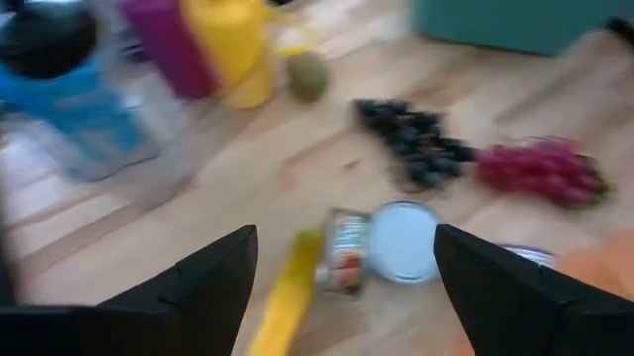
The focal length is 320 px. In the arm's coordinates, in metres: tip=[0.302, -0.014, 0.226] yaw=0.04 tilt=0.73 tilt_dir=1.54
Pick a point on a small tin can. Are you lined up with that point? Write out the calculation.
Small tin can: at (346, 262)
Where the gripper would land if lowered vertically: (318, 284)
Gap right in the picture ≈ 0.020 m
Gap up in the picture ≈ 0.012 m
Picture right, in the arm's axes = (cos(yaw), sin(yaw)) = (cos(0.04), sin(0.04)) = (0.999, 0.040)
Picture up, in the arm's axes = (-sin(yaw), cos(yaw)) = (-0.040, 0.999)
Move = gap right × picture right + gap up × picture up = 0.020 × (0.999, 0.040) + 0.012 × (-0.040, 0.999) = (0.019, 0.013) m
Target = tip + move = (0.302, -0.014) + (0.019, 0.013) = (0.321, -0.001) m
Distance to move = √(0.019² + 0.013²) = 0.023 m
Lined up (within 0.02 m)? 0.023 ≥ 0.02, so no
